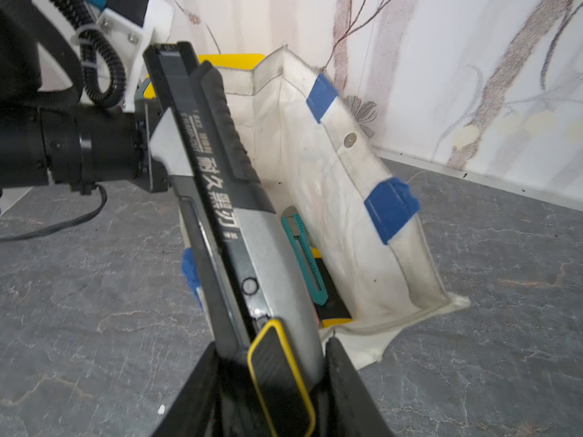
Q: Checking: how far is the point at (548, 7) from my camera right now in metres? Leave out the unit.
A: 0.352
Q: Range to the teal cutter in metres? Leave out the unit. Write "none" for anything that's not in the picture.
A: 0.396
